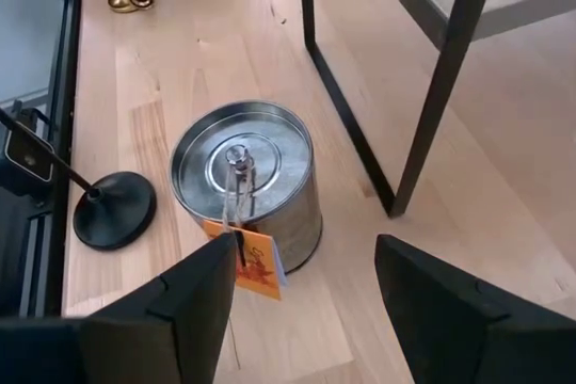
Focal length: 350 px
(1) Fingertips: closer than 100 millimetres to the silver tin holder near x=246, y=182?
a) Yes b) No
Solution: a)
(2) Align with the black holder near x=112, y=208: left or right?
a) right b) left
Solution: b)
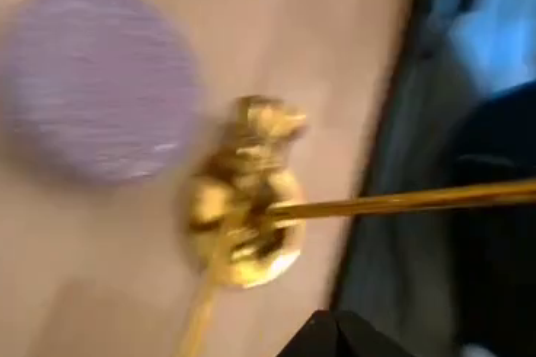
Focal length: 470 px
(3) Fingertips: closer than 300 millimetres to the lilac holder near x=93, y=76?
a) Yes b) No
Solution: a)
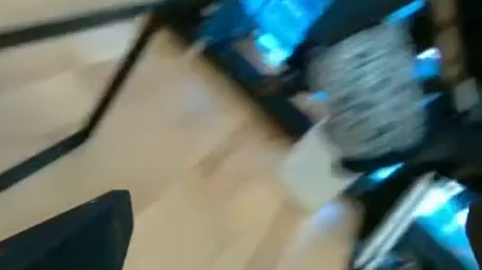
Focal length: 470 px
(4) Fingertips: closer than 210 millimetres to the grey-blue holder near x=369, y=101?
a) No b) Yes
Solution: b)
